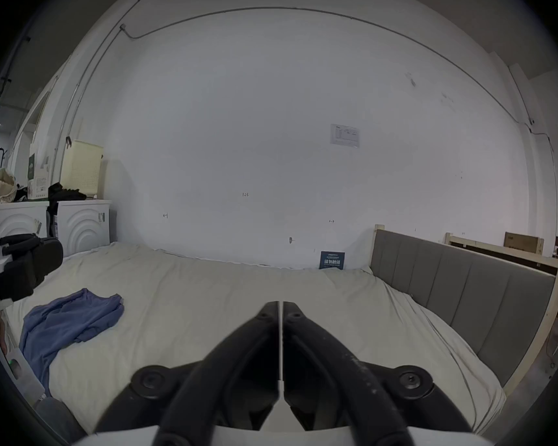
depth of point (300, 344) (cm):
7
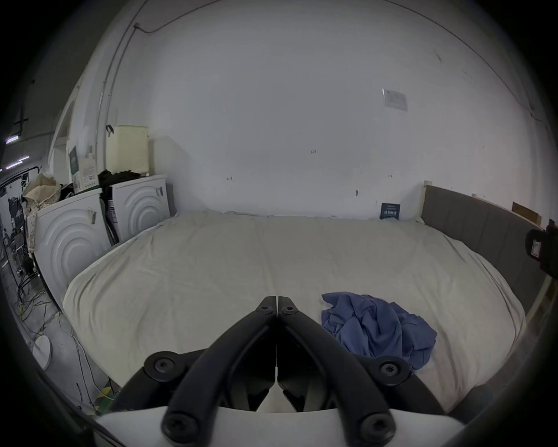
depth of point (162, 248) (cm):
63
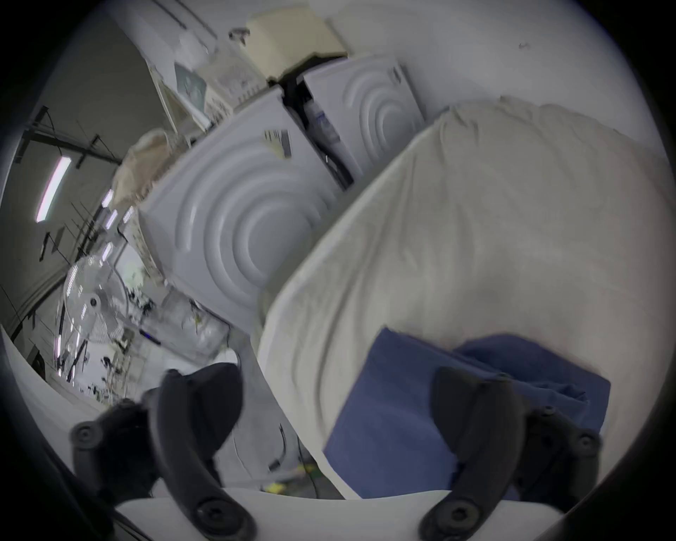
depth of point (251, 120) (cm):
40
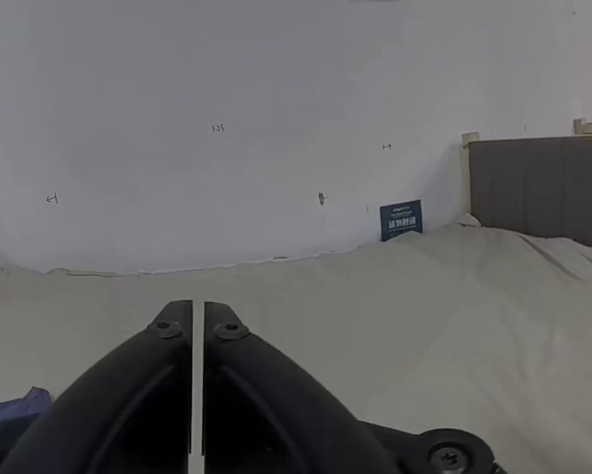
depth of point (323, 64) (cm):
118
